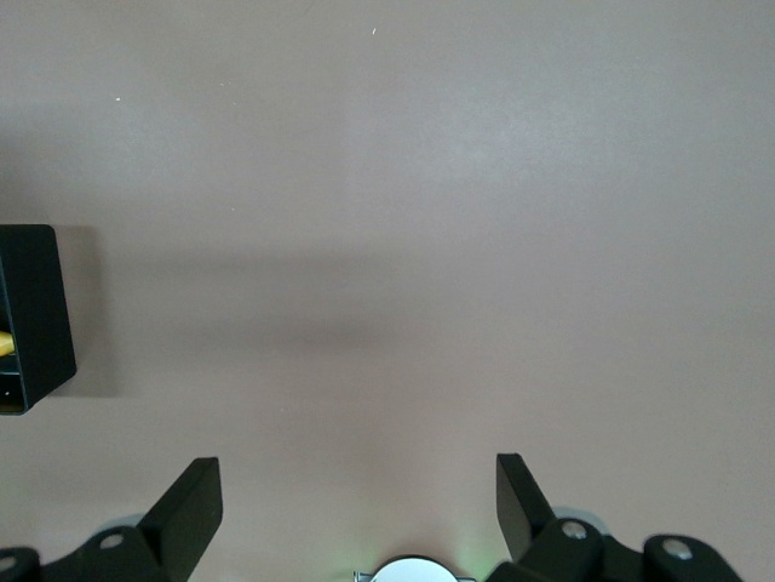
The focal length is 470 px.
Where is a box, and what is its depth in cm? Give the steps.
Location: (30, 315)
Endpoints: (38, 224), (38, 400)
Size in the image = 400 - 224 = 176 px
Actual size ≈ 22.8 cm
Distance from the camera = focal length · actual size / size in the image = 470 · 22.8 / 176 = 60.9 cm
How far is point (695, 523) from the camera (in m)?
0.674
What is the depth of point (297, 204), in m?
0.613
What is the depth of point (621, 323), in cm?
61.8
